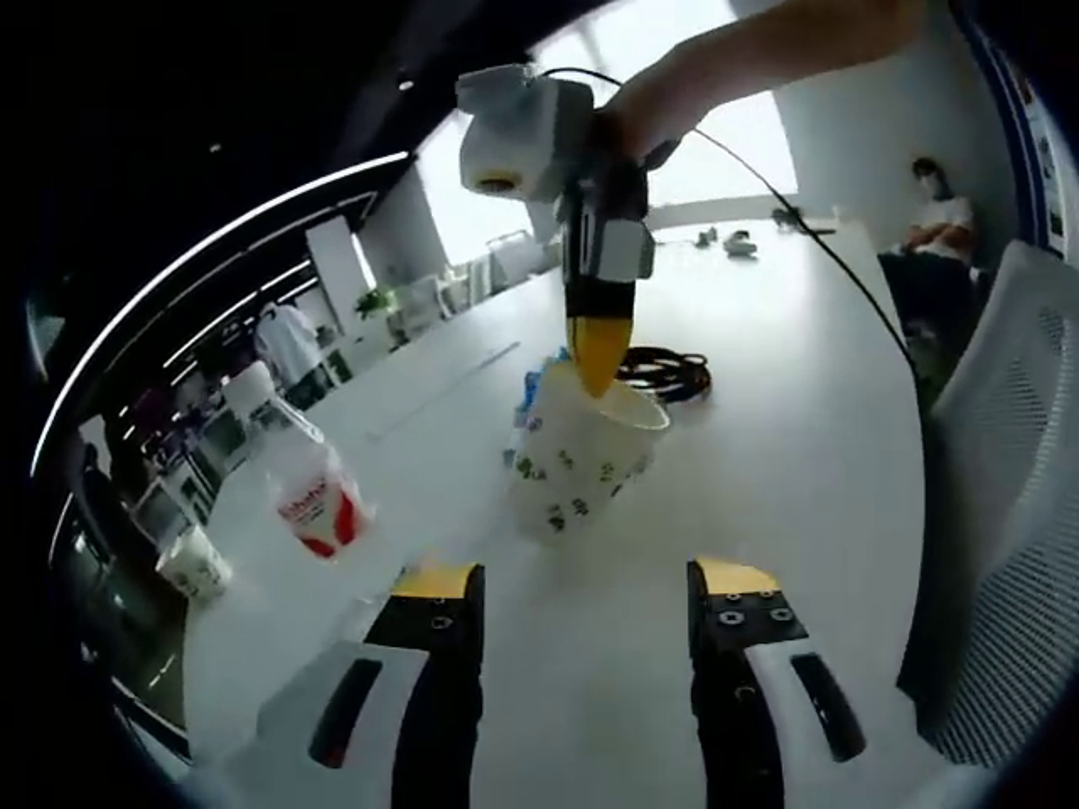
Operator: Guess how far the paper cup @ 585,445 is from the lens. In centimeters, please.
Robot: Around 15.1 centimeters.
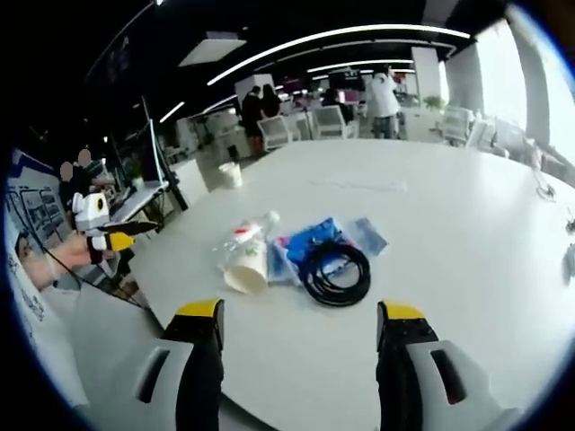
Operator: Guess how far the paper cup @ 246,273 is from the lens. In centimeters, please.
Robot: Around 28.7 centimeters.
